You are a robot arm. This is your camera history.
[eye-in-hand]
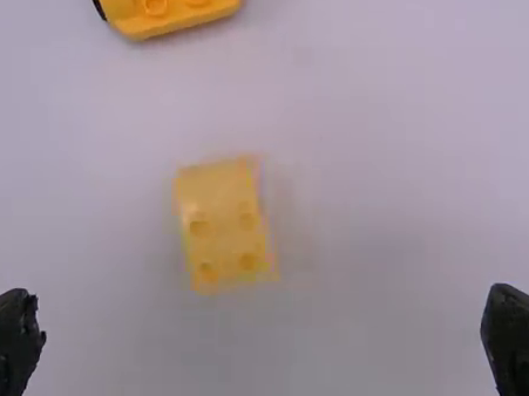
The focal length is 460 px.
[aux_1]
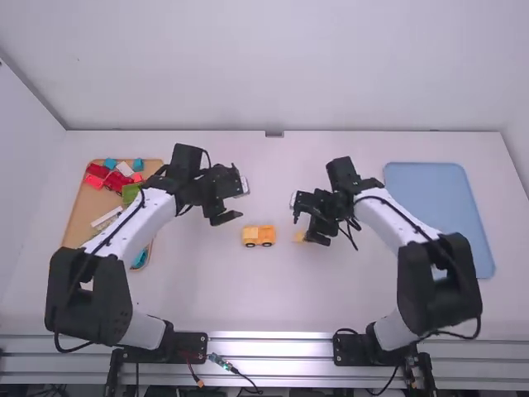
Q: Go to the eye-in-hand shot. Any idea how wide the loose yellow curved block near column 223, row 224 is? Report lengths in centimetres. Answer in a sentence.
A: The loose yellow curved block near column 223, row 224 has a width of 3.2 centimeters.
